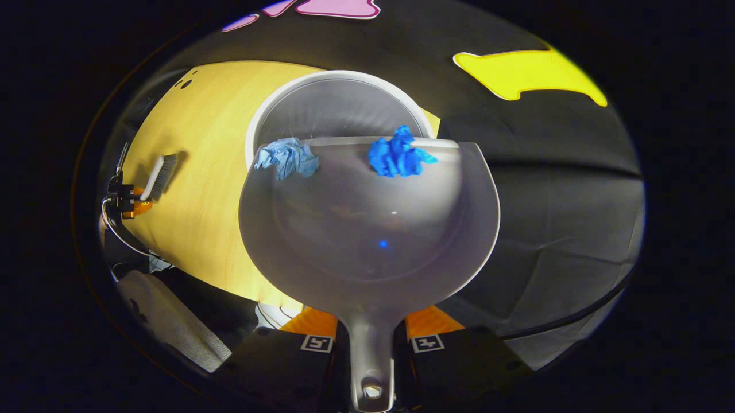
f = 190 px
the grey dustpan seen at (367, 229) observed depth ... 16.1 centimetres
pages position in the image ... not found
